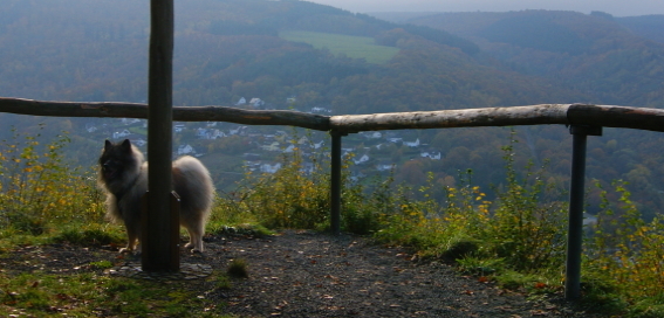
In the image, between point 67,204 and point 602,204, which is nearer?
point 602,204

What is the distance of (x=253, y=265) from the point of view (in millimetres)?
6911

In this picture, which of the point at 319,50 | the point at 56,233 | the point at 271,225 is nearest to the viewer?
the point at 56,233

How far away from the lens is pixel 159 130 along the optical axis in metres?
6.19

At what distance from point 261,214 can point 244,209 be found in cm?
32

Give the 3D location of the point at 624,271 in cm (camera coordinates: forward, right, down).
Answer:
(593, 222, 85)

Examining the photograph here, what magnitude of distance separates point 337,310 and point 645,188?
1104cm

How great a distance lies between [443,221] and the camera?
26.6ft

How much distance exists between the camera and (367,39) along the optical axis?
50.8 metres

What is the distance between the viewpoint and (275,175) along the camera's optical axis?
9.56 meters

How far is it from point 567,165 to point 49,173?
5632 mm

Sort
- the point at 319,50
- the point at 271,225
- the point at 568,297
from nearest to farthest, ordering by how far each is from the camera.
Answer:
the point at 568,297 < the point at 271,225 < the point at 319,50

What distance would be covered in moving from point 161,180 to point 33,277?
1.20 meters

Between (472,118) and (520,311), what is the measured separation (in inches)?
70.1

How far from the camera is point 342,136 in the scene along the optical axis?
843 centimetres

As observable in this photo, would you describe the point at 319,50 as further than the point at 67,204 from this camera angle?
Yes

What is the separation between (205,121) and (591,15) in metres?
61.6

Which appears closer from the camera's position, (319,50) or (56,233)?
(56,233)

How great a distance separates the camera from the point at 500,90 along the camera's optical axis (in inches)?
1423

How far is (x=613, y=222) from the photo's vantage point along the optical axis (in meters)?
6.19

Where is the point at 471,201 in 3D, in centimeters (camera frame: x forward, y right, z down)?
(814, 146, 44)

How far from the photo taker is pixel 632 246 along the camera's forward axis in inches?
239

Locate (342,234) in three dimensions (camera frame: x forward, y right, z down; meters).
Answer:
(8.60, 0.11, 0.83)
